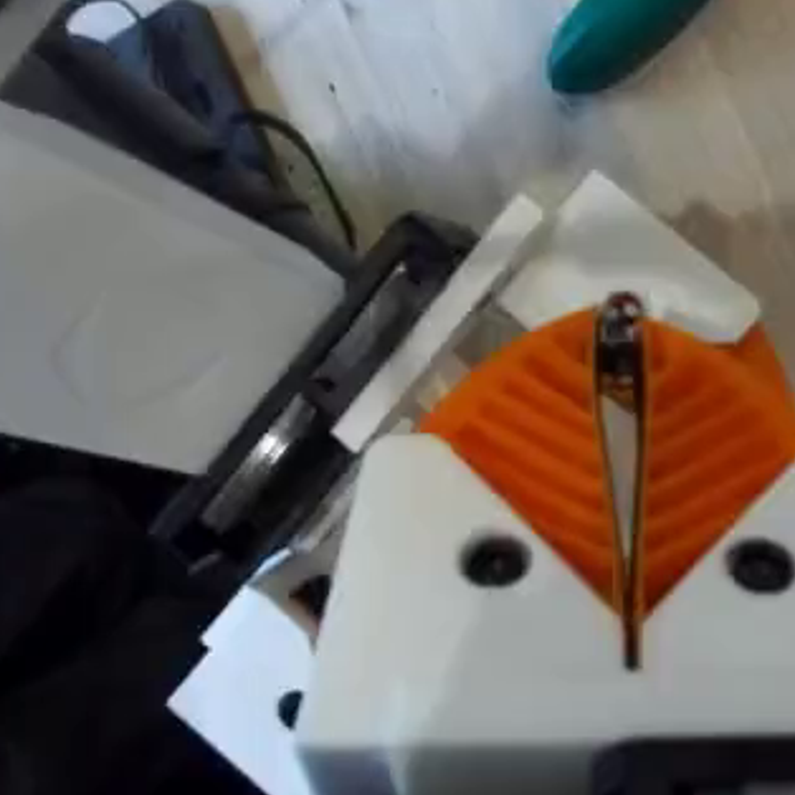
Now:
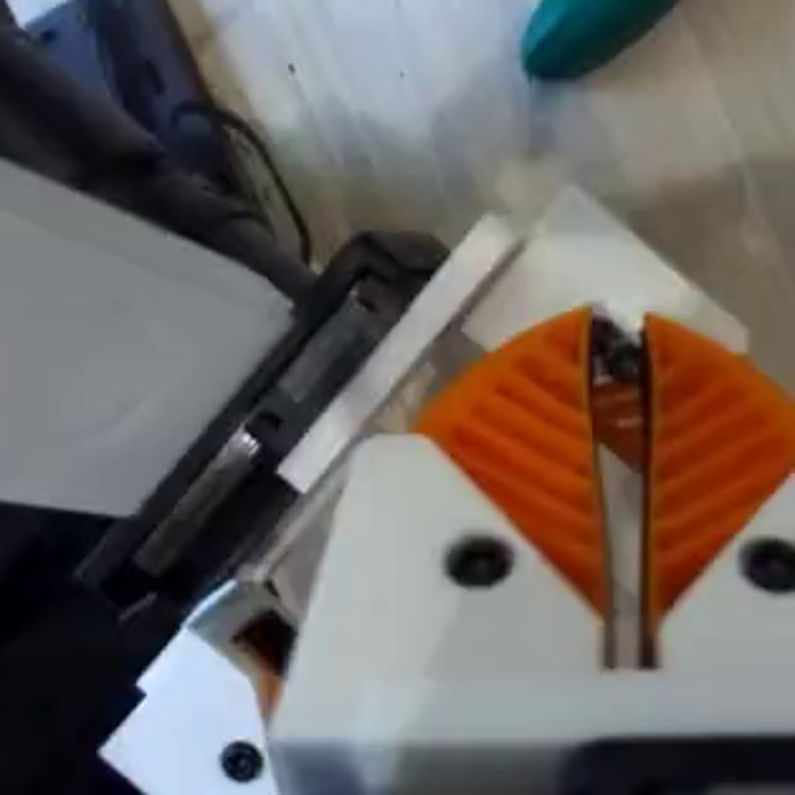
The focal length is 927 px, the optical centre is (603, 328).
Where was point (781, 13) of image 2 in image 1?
[791, 26]
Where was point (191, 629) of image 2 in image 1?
[251, 587]
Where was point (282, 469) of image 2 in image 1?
[335, 430]
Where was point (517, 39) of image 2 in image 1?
[543, 55]
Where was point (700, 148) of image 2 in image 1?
[717, 153]
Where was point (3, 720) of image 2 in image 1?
[41, 744]
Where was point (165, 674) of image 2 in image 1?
[227, 630]
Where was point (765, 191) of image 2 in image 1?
[780, 192]
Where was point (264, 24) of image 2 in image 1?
[307, 48]
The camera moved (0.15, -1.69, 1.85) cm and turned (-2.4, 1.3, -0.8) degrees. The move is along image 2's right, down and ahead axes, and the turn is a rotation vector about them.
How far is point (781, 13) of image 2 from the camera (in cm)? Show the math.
Same point in image 1: (791, 26)
Lens distortion: small
Corrected for the turn = (791, 26) rotated by (2.4, -1.3, 0.8) degrees = (776, -14)
Disparity in y = -14 - 13 = -27 px
Pixels from centre = -14 - 328 = -342 px
Depth = (focal length × move down - pixels from centre × move ahead) / disparity = (927 × (-1.69) - (-342) × 1.85) / (-27) = (-1566.63 - (-632.7)) / (-27) = -933.93 / (-27) = 34.6 cm
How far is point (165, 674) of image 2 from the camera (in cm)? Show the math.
Same point in image 1: (227, 630)
Lens distortion: small
Corrected for the turn = (227, 630) rotated by (2.4, -1.3, 0.8) degrees = (203, 585)
Disparity in y = 585 - 674 = -89 px
Pixels from centre = 585 - 328 = 257 px
Depth = (focal length × move down - pixels from centre × move ahead) / disparity = (927 × (-1.69) - 257 × 1.85) / (-89) = (-1566.63 - 475.45) / (-89) = -2042.08 / (-89) = 22.9 cm
